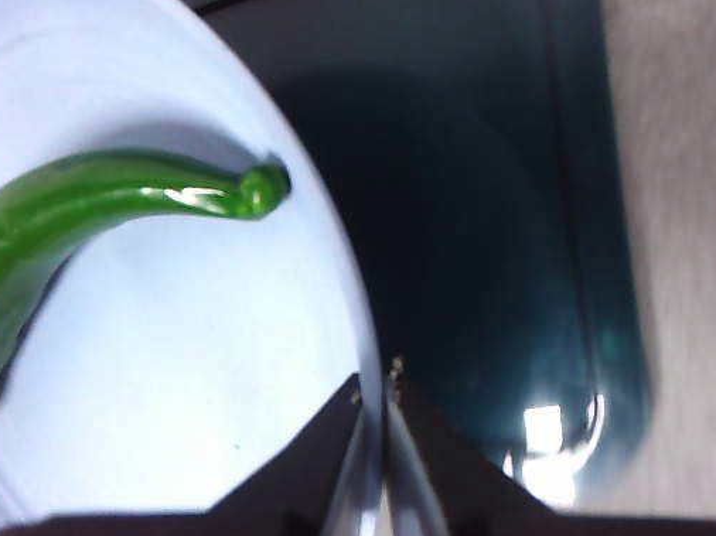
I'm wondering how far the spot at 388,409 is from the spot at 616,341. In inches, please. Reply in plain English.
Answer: The vector from the spot at 616,341 to the spot at 388,409 has a length of 3.1 in.
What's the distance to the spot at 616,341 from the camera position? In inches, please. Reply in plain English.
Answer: In this image, the depth of the spot at 616,341 is roughly 6.4 in.
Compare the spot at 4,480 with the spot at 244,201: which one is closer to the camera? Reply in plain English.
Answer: Between the spot at 4,480 and the spot at 244,201, the one that comes first in depth is the spot at 244,201.
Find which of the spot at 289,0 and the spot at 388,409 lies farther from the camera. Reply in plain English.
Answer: Checking the spot at 289,0 against the spot at 388,409, the farther from the camera turns out to be the spot at 289,0.
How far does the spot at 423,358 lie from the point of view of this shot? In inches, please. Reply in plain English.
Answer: The range from the camera to the spot at 423,358 is 7.5 in.
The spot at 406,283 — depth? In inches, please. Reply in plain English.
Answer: Relative to the camera, the spot at 406,283 sits at a depth of 7.5 in.
